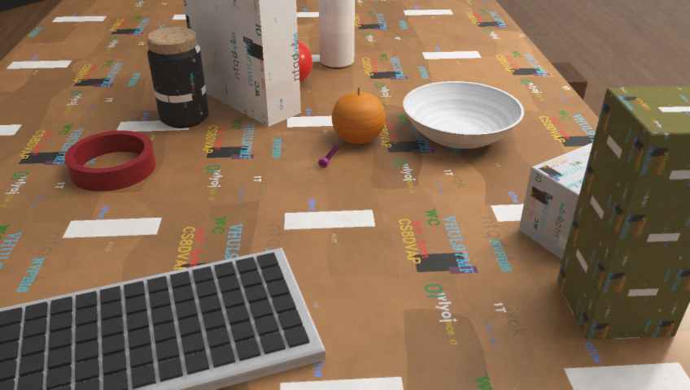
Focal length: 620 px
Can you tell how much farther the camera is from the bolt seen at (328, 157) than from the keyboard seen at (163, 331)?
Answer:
23.4 centimetres.
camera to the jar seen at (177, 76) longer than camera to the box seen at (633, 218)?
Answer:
Yep.
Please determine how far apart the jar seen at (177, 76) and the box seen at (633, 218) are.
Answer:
53.2 centimetres.
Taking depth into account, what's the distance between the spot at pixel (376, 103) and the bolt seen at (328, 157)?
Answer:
8.6 centimetres.
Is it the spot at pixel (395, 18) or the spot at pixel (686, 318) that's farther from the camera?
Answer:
The spot at pixel (395, 18).
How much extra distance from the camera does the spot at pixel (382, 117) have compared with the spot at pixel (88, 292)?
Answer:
21.3 centimetres.
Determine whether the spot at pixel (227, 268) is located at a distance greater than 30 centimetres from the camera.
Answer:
Yep.
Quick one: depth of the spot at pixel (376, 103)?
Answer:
72.7 centimetres.
